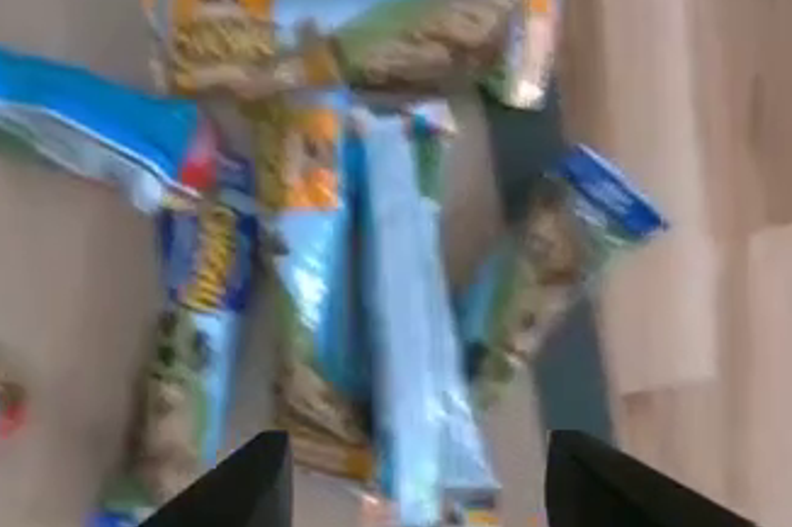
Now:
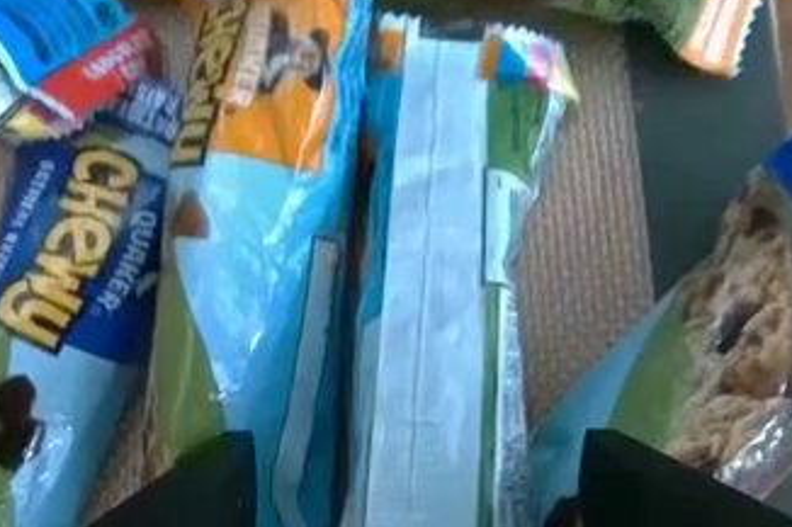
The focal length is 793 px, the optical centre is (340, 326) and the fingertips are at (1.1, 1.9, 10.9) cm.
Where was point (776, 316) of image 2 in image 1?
[562, 247]
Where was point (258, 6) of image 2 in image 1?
[292, 128]
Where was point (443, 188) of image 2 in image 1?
[400, 211]
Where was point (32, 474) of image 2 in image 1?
[214, 375]
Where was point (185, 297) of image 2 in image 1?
[283, 285]
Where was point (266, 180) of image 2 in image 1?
[312, 221]
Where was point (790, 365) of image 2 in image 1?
[569, 269]
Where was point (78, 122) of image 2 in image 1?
[200, 195]
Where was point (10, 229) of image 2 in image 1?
[173, 255]
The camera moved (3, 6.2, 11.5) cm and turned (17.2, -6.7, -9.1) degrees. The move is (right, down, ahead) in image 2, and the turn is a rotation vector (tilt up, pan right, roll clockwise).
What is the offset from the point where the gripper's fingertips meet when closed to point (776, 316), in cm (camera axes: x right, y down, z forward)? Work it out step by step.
In image 1: (562, 247)
Lens distortion: small
Without the rotation = (562, 247) rotated by (-17.2, 6.7, 9.1) degrees = (663, 535)
Disparity in y = 535 - 316 = 219 px
Pixels from centre = 535 - 326 = 209 px
Depth = (focal length * move down - pixels from centre * move ahead) / disparity = (793 * 6.2 - 209 * 11.5) / 219 = (4916.6 - 2403.5) / 219 = 2513.1 / 219 = 11.5 cm
Right of the camera = (x - centre x) * depth / focal length = (776 - 340) * 11.5 / 793 = 6.3 cm
Down from the camera = (y - centre y) * depth / focal length = (316 - 326) * 11.5 / 793 = -0.1 cm
Offset = (right, down, depth) - fingertips = (6.3, -0.1, 11.5) - (1.1, 1.9, 10.9) = (5.2, -2.0, 0.6) cm
Would closing now pinch that exact spot? no
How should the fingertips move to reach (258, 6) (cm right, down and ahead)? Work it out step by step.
In image 1: (292, 128)
Lens distortion: small
Without the rotation = (292, 128) rotated by (-17.2, 6.7, 9.1) degrees = (398, 372)
Disparity in y = 372 - 6 = 366 px
Pixels from centre = 372 - 326 = 46 px
Depth = (focal length * move down - pixels from centre * move ahead) / disparity = (793 * 6.2 - 46 * 11.5) / 366 = (4916.6 - 529) / 366 = 4387.6 / 366 = 12.0 cm
Right of the camera = (x - centre x) * depth / focal length = (258 - 340) * 12.0 / 793 = -1.2 cm
Down from the camera = (y - centre y) * depth / focal length = (6 - 326) * 12.0 / 793 = -4.8 cm
Offset = (right, down, depth) - fingertips = (-1.2, -4.8, 12.0) - (1.1, 1.9, 10.9) = (-2.3, -6.7, 1.1) cm
Would closing now pinch that exact spot? no
